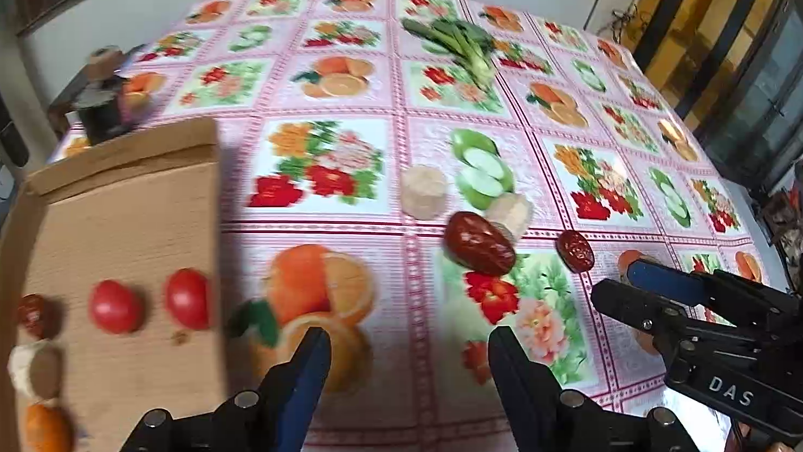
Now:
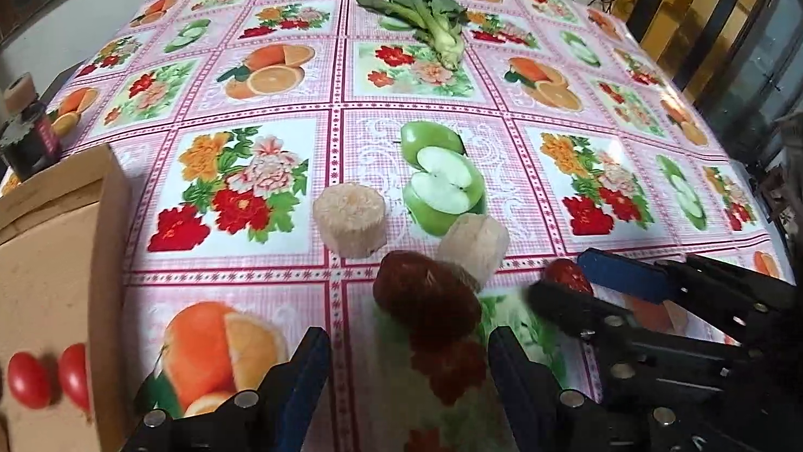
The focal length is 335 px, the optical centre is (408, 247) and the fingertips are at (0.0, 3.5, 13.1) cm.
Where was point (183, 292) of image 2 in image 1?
[284, 237]
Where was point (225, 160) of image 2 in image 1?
[312, 143]
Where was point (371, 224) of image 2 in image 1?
[441, 193]
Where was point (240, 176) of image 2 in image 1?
[328, 157]
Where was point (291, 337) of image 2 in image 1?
[378, 271]
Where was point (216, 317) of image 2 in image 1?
[314, 256]
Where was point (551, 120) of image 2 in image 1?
[563, 134]
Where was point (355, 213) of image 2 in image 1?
[431, 185]
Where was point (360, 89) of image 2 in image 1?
[416, 100]
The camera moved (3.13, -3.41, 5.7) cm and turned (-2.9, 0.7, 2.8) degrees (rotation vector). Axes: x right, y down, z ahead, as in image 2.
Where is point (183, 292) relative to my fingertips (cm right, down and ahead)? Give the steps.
In image 1: (284, 237)
Lens distortion: too large to triangulate
Estimated depth ≈ 13.5 cm
Right of the camera ≈ -11.0 cm
Down from the camera ≈ 2.2 cm
Offset = (right, down, depth) - fingertips = (-11.0, 2.2, 13.5) - (0.0, 3.5, 13.1) = (-11.0, -1.3, 0.4) cm
Between the fingers? no
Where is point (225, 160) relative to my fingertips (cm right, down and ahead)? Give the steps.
In image 1: (312, 143)
Lens distortion: too large to triangulate
Estimated depth ≈ 17.7 cm
Right of the camera ≈ -11.2 cm
Down from the camera ≈ -5.3 cm
Offset = (right, down, depth) - fingertips = (-11.2, -5.3, 17.7) - (0.0, 3.5, 13.1) = (-11.2, -8.8, 4.6) cm
Between the fingers? no
